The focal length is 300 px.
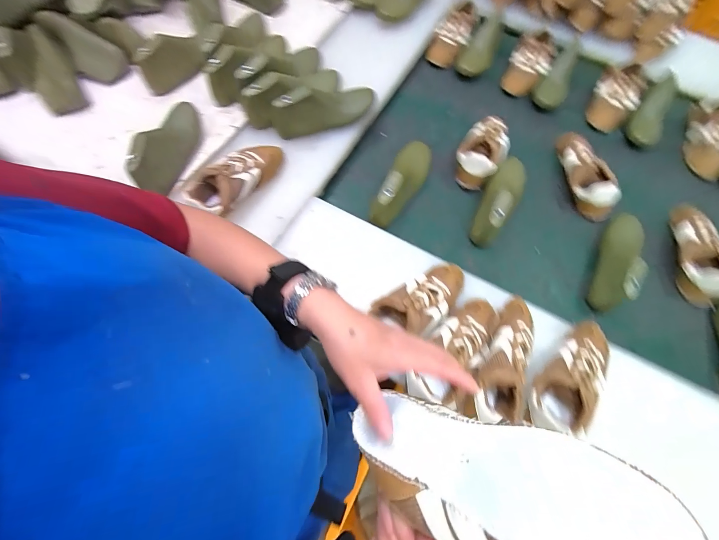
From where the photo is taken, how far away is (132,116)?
71.3 cm

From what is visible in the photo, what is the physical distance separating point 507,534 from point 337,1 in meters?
1.139

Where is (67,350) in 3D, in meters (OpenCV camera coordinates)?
(-0.138, 0.038, 0.143)

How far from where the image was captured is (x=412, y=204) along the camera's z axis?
718mm

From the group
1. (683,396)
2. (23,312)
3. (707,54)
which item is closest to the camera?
(23,312)

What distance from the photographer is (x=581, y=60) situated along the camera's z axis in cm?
87.9

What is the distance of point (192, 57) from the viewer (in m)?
0.687

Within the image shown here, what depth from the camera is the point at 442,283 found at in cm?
52.9

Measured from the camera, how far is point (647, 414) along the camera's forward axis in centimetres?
54.1

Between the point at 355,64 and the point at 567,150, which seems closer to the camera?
the point at 567,150

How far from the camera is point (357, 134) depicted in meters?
0.720

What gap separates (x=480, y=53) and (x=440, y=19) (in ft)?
0.502

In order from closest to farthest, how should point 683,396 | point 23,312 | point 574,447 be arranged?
1. point 23,312
2. point 574,447
3. point 683,396

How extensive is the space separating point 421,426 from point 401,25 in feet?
3.289

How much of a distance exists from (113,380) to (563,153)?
925 millimetres

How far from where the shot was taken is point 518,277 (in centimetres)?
69.8

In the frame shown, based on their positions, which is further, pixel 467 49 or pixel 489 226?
pixel 467 49

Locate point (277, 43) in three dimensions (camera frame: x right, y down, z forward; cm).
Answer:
(-20.0, -55.3, 74.1)

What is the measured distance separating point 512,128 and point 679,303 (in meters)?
0.564

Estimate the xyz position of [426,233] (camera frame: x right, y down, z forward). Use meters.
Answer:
(0.159, -0.086, 0.717)

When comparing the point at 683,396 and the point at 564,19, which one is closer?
the point at 683,396

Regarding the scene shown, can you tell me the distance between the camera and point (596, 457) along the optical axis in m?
0.217

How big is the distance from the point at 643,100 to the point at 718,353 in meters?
0.649
